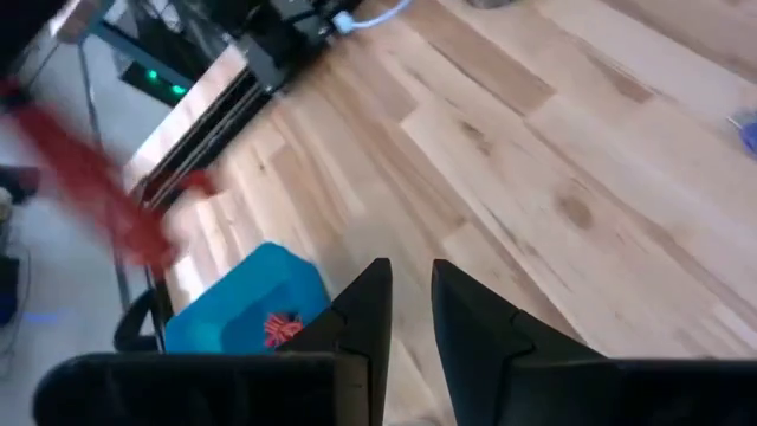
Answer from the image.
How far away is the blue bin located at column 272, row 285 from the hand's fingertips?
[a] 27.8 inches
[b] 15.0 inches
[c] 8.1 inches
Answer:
b
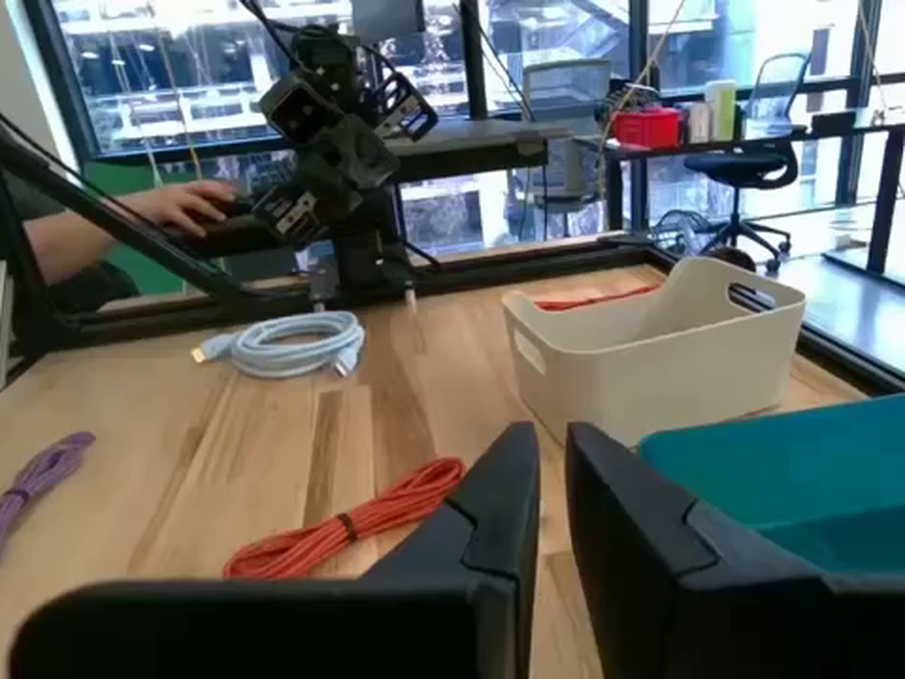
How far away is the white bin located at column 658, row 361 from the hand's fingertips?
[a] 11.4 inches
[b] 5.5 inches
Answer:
a
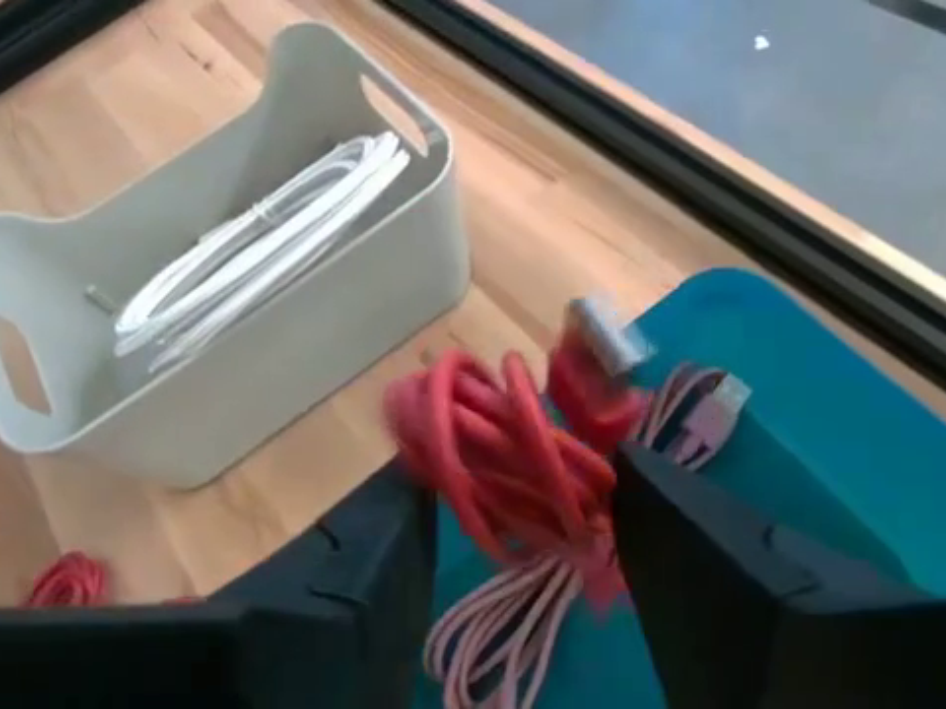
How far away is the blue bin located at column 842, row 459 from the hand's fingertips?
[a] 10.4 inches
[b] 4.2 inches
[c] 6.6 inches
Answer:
c
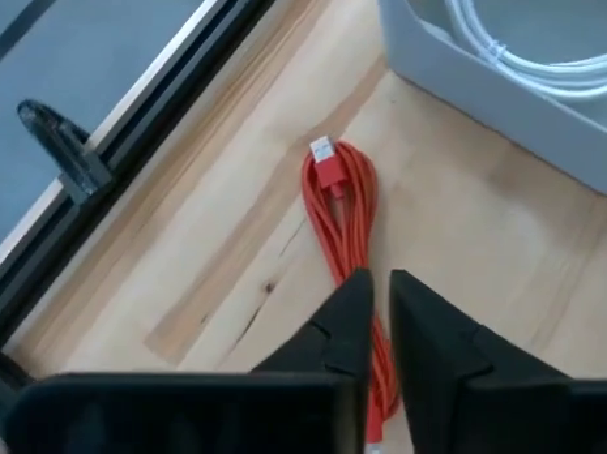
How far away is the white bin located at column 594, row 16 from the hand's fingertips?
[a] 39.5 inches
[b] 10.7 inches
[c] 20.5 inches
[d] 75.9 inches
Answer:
b
